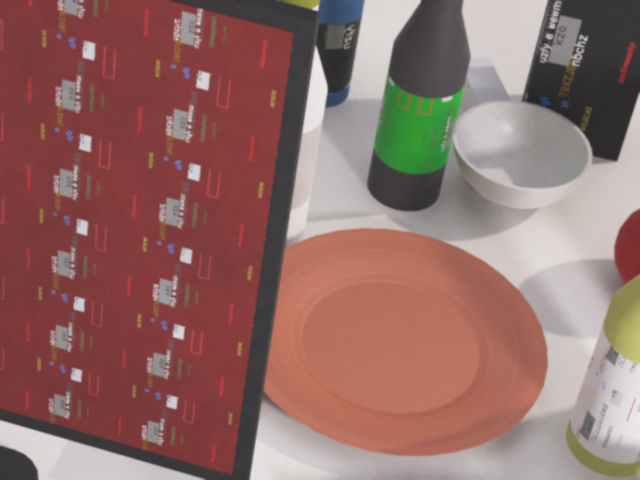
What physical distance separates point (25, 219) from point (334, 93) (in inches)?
24.22

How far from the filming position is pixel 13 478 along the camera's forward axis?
42.19 inches

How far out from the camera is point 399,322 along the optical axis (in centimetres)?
123.0

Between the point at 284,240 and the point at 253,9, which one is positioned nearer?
the point at 253,9

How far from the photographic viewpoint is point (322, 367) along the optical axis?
1186 mm

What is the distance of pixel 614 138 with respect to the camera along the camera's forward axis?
54.90 inches

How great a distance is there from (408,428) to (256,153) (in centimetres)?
43.2

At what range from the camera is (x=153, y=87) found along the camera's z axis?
0.749m

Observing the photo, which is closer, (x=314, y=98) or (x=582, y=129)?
(x=314, y=98)

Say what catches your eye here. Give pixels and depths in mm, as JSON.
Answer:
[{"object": "bowl", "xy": [520, 153], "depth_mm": 1389}]

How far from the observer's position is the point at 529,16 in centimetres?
155.6

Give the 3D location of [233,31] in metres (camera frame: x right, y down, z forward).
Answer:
(-0.037, -0.090, 0.718)

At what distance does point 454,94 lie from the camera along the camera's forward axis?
1.259m

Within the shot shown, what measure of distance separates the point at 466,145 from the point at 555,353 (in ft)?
0.718

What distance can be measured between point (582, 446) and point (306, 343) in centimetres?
21.0

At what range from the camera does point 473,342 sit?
4.015 feet

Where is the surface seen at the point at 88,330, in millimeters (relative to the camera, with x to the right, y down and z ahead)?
(-121, 47, 864)

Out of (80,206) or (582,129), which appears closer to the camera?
(80,206)
